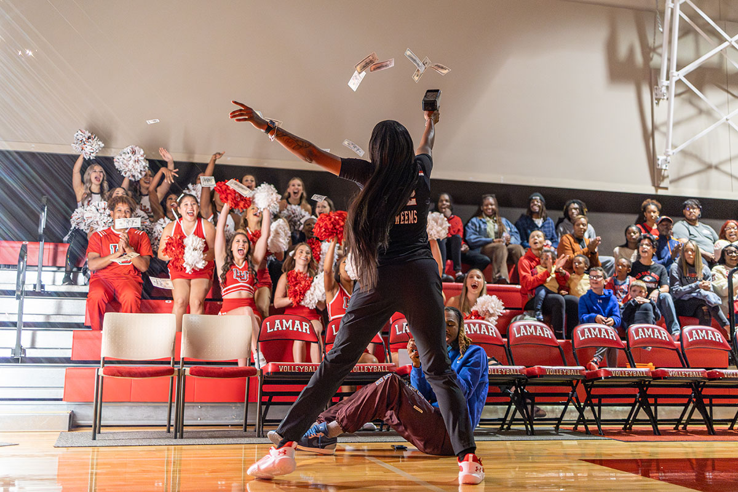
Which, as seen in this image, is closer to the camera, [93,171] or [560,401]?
[560,401]

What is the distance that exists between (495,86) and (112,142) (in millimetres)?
5623

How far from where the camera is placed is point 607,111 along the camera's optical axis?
31.8 feet

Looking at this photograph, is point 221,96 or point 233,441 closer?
point 233,441

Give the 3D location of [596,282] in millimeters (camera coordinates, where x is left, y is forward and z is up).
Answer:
(-2639, 7004, -425)

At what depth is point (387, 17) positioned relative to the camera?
350 inches

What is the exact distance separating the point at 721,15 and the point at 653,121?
2218 mm

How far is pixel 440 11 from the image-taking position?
907 centimetres

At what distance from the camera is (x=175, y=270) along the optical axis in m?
6.41

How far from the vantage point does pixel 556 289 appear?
7.37 m

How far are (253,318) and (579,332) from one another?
3.23 m

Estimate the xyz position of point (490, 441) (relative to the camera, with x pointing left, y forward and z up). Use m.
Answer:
(-0.89, 4.43, -1.43)

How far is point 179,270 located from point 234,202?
37.3 inches

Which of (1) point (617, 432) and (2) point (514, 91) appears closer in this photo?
(1) point (617, 432)

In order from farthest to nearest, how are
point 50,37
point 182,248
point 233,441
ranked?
point 50,37, point 182,248, point 233,441

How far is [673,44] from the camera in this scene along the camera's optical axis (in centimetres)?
941

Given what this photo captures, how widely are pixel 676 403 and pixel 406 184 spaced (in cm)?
523

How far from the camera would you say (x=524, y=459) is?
3439 millimetres

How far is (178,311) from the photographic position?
629 cm

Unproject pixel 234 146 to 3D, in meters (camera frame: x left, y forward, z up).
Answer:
(1.92, 8.57, 1.41)

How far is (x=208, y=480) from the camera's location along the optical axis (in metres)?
2.56

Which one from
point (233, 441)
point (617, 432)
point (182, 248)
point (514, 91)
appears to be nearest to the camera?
point (233, 441)

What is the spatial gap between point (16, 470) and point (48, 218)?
19.2 feet
